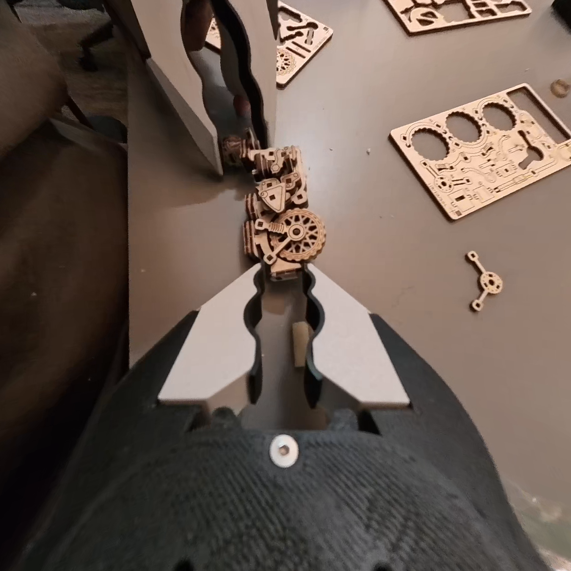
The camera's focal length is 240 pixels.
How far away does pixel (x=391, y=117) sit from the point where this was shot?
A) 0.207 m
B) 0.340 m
A)
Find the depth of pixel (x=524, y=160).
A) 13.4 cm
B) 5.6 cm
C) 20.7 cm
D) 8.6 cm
C)
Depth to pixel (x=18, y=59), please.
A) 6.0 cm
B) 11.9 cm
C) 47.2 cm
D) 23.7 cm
B)
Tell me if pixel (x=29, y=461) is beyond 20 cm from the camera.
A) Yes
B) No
B)
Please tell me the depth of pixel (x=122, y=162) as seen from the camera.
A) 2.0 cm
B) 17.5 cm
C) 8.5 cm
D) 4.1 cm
B)
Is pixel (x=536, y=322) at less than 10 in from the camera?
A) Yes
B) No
A)
